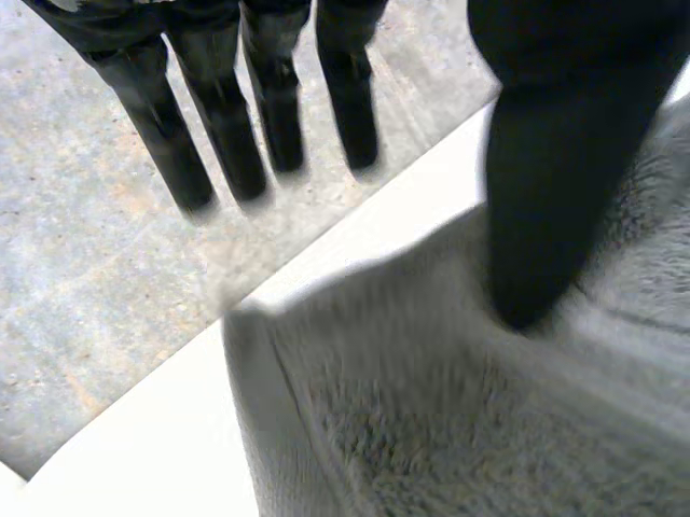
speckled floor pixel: x=86, y=237
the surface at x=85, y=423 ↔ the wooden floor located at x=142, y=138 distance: no wooden floor visible
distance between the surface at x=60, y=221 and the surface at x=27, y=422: 20.7 centimeters
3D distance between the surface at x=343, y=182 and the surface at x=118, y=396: 34.0 centimeters
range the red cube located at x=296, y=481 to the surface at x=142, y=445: no red cube in view
